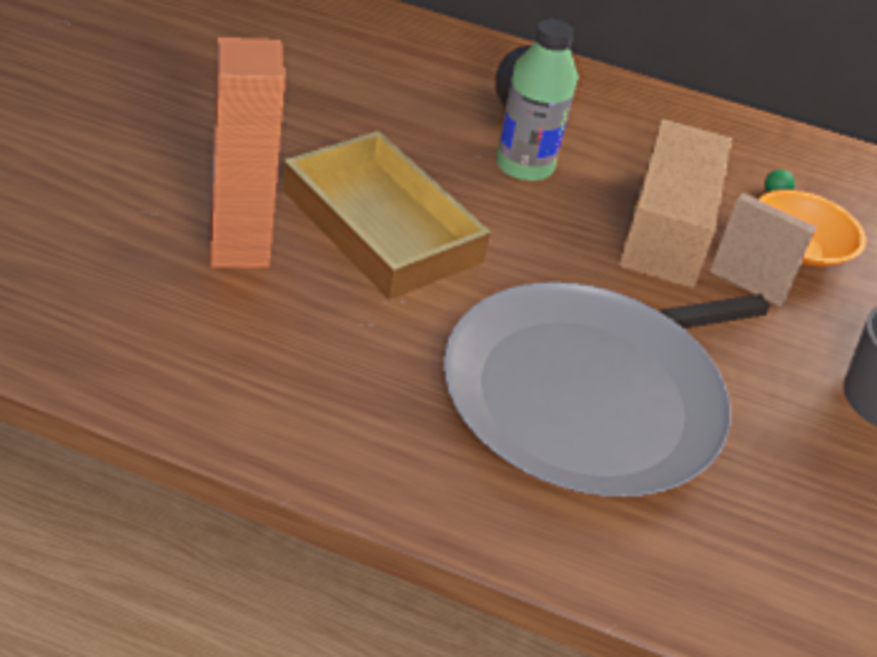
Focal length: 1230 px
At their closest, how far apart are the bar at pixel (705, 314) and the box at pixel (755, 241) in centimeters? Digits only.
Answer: 0.9
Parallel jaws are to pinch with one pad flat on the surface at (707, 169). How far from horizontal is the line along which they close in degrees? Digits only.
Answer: 90
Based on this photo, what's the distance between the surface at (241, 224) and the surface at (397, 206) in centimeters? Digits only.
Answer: 15.4
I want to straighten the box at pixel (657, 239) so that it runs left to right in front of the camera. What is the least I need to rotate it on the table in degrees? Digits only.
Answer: 74
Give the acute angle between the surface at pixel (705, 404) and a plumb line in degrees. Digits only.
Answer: 63
